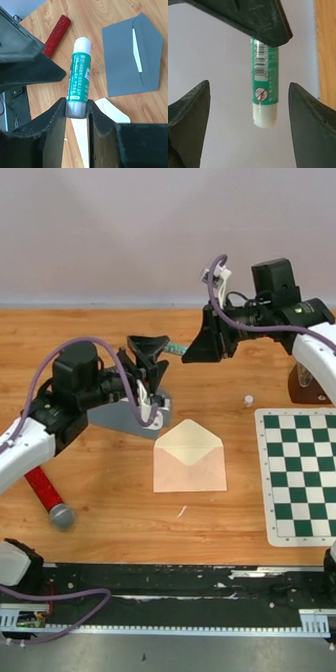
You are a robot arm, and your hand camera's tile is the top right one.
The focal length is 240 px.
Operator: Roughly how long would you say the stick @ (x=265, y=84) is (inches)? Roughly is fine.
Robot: 2
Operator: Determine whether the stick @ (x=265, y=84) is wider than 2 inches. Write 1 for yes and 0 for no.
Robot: 0
